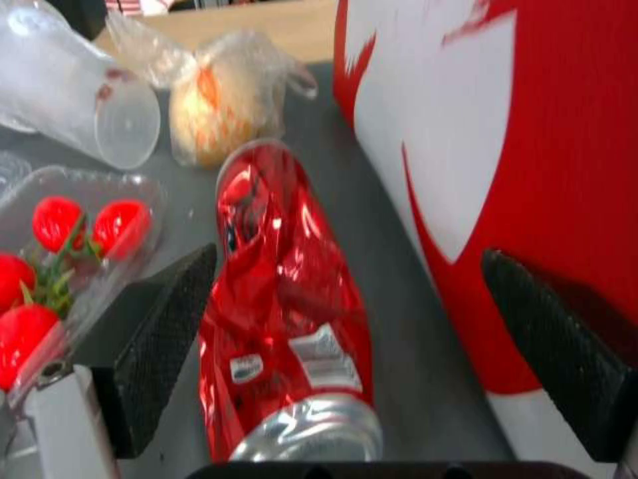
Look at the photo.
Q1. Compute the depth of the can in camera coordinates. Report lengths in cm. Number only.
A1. 13.7

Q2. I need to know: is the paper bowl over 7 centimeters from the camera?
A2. Paper bowl not visible.

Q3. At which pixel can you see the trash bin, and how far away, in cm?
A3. Not in frame.

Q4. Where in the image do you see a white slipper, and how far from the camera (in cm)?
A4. Not in the image.

